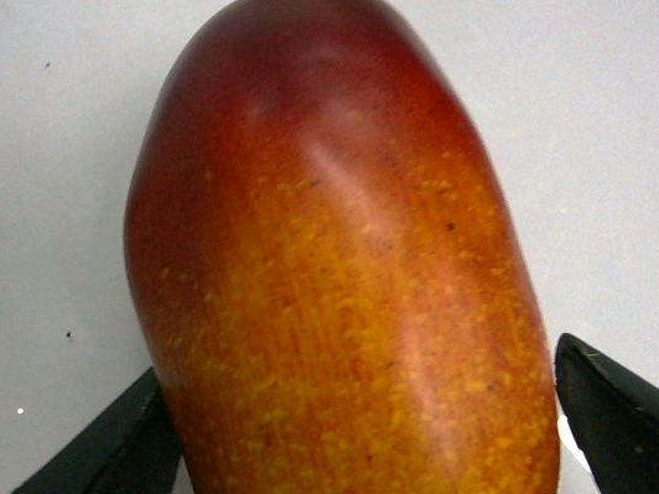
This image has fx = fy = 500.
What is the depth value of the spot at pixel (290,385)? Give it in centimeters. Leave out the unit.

6.3

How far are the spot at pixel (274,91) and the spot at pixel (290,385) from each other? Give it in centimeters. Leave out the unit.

4.0

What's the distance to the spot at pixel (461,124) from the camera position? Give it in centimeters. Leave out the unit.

7.5

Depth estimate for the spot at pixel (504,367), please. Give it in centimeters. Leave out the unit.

6.7

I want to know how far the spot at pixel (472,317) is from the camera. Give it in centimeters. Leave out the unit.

6.6

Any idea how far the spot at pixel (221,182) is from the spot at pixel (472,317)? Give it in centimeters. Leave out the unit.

3.8

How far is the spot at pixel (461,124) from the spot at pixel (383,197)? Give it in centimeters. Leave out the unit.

2.0

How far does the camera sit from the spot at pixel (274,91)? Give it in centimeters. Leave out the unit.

7.0

